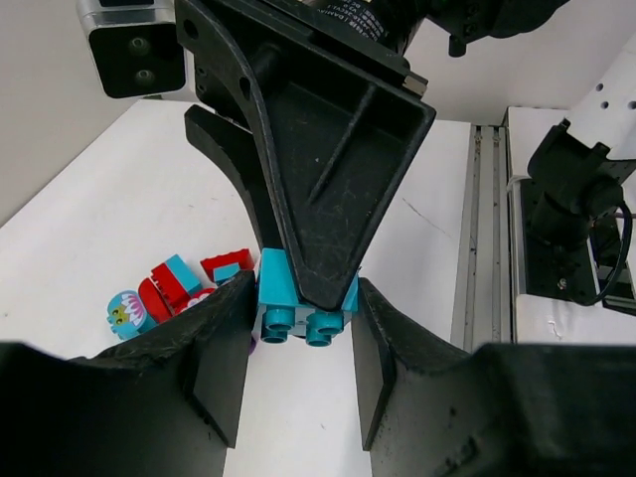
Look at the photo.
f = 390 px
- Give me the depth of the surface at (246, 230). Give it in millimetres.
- Estimated at 560 mm.
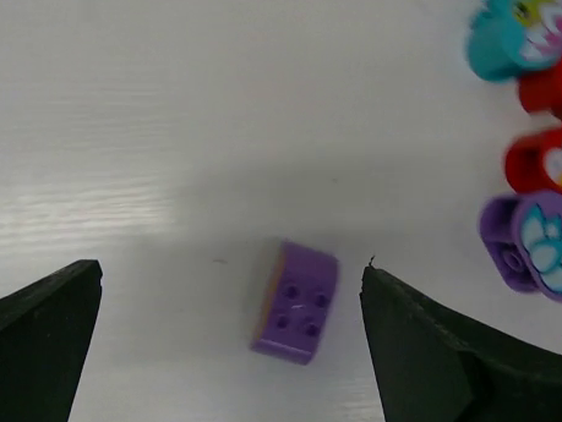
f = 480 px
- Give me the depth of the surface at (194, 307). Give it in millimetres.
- Estimated at 258 mm.
